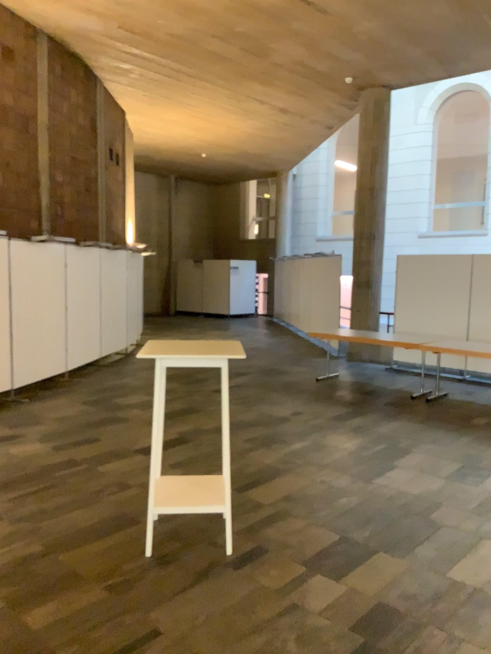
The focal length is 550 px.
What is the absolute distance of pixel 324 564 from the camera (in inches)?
121

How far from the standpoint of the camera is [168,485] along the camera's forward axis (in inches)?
133

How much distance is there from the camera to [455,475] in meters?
4.39

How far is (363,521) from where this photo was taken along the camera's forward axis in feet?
11.8

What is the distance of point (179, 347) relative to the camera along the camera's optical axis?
3191 millimetres

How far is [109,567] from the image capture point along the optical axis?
9.82ft

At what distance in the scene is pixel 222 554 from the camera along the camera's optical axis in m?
3.14

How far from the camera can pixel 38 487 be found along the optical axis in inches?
157

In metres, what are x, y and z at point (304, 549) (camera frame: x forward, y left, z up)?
(3.22, -0.35, -1.35)

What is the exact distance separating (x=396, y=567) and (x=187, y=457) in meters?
2.00

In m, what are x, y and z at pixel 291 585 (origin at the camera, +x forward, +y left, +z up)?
(2.86, -0.25, -1.39)

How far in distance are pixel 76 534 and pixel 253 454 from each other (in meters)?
1.80

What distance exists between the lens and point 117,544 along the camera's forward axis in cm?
323

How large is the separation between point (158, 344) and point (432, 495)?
2.35 metres

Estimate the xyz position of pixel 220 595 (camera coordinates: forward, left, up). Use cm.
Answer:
(276, 12, -139)
